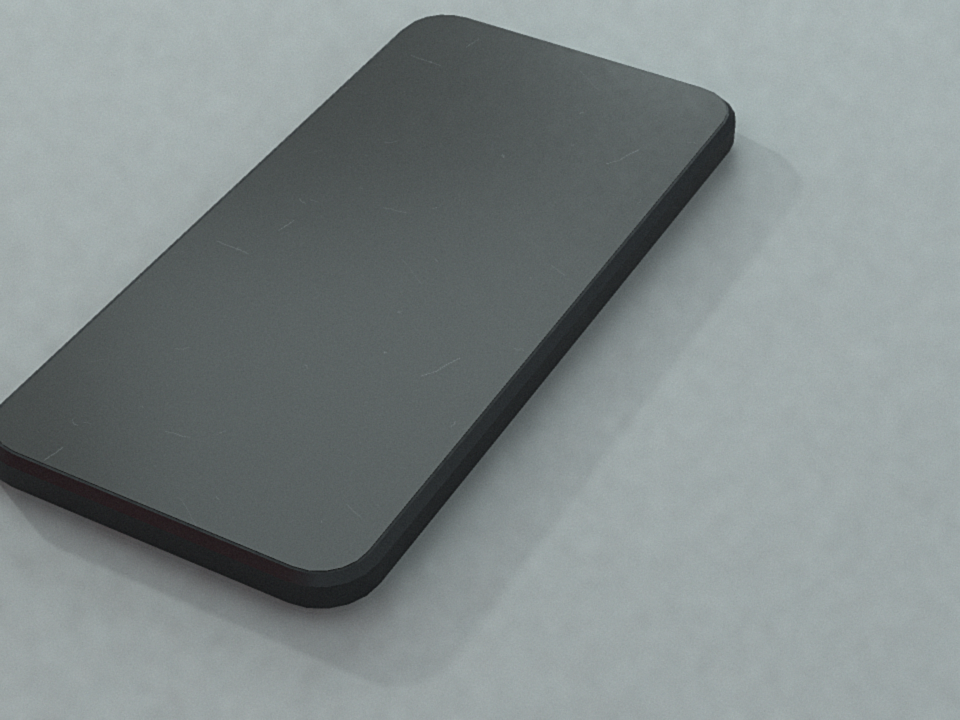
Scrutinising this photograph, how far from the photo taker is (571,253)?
0.425m

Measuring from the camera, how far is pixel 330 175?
0.444 m

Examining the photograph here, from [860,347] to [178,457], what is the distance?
127 mm

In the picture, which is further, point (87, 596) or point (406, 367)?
point (406, 367)

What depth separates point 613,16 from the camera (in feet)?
1.652

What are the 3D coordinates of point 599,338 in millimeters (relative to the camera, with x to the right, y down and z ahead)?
(22, -4, 419)

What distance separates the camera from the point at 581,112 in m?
0.460

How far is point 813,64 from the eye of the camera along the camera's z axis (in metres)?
0.489

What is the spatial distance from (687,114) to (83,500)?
0.154m

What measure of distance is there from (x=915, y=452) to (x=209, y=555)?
0.124 m

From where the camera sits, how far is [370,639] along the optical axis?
36.2 centimetres

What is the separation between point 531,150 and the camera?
45.0 centimetres

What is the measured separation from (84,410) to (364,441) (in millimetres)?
49

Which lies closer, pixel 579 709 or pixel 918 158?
pixel 579 709

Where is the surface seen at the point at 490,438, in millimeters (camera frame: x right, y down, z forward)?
(2, 14, 393)

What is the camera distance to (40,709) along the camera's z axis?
351mm

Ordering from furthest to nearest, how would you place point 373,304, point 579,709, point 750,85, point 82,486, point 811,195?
point 750,85 → point 811,195 → point 373,304 → point 82,486 → point 579,709
